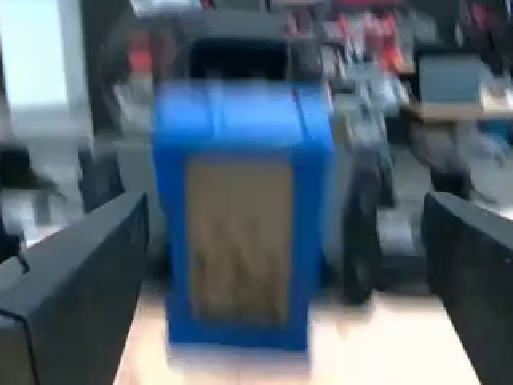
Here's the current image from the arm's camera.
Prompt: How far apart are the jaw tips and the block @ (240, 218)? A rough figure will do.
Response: About 1 centimetre from the block @ (240, 218).

